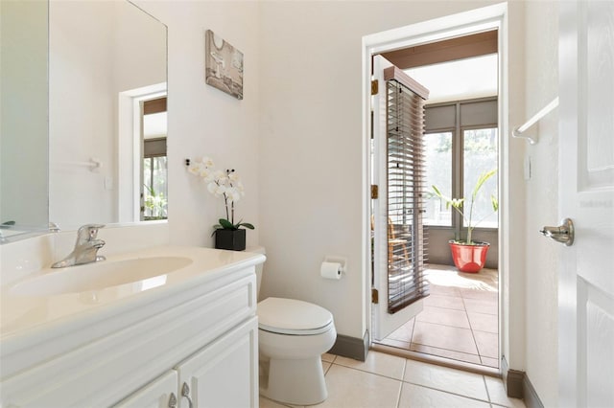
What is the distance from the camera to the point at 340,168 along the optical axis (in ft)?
6.24

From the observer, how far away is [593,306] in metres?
0.61

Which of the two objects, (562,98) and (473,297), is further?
(473,297)

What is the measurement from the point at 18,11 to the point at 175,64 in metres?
0.65

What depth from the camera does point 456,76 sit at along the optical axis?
138 inches

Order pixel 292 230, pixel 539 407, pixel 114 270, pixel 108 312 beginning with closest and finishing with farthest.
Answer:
pixel 108 312 < pixel 114 270 < pixel 539 407 < pixel 292 230

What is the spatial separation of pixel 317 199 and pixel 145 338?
1397mm

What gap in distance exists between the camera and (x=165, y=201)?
1.46 m

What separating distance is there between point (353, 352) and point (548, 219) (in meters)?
1.31

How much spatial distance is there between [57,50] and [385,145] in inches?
70.3

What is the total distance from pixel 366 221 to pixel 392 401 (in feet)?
3.21

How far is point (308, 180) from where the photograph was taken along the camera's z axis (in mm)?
1998

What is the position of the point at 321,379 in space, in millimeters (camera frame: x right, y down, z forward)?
(77, 914, 1516)

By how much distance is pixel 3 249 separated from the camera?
0.82m

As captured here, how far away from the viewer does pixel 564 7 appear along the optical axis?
0.74m

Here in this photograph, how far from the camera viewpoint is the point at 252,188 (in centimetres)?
210

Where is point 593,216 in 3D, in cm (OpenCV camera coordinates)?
(59, 3, 60)

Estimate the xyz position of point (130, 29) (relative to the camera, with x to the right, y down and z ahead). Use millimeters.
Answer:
(-777, -772, 1288)

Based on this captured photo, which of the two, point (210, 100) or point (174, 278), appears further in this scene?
point (210, 100)

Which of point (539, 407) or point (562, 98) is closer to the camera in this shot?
point (562, 98)

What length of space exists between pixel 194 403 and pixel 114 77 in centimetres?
128

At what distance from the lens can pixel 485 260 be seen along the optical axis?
4188mm

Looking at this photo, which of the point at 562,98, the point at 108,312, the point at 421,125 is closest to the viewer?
the point at 108,312
